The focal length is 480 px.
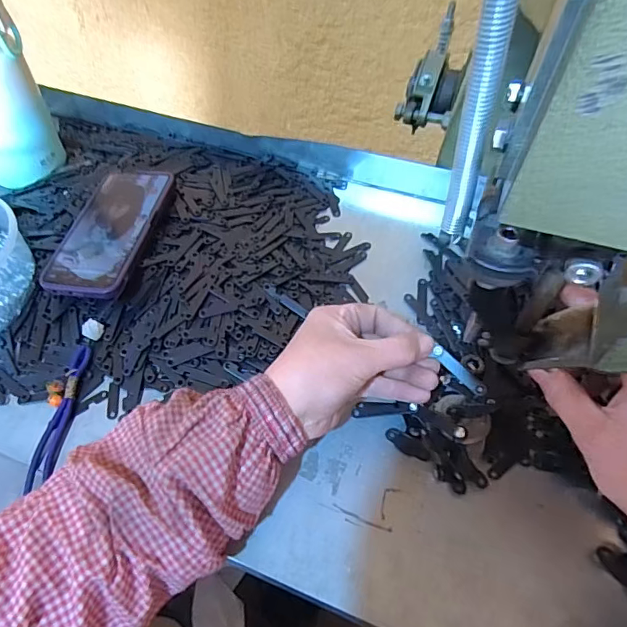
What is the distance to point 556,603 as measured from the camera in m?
0.31

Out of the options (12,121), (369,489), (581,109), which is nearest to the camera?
(581,109)

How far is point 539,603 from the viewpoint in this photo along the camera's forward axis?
1.024 feet

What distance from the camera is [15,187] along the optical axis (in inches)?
20.95

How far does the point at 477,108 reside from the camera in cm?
19.4

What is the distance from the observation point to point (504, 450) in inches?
14.54

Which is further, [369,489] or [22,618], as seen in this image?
[369,489]

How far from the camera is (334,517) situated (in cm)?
33.5

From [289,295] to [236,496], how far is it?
0.655ft

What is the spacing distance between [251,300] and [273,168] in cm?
19.4

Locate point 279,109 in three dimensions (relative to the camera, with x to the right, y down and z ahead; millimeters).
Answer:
(-101, -560, 1367)

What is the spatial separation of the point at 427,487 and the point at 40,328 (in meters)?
0.35

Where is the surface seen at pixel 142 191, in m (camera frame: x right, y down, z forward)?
(-0.175, -0.123, 0.481)

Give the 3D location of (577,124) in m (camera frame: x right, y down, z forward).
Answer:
(0.074, -0.053, 0.150)

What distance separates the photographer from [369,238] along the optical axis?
1.644ft

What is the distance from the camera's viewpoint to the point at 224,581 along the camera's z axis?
58.1 cm

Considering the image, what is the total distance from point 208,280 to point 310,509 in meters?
0.21

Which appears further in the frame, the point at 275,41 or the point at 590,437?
the point at 275,41

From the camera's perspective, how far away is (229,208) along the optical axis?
0.49m

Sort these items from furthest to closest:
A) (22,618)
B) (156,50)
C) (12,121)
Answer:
(156,50), (12,121), (22,618)

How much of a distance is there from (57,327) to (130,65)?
1.30m

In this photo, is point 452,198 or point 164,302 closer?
point 452,198

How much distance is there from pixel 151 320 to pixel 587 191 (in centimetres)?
33.9
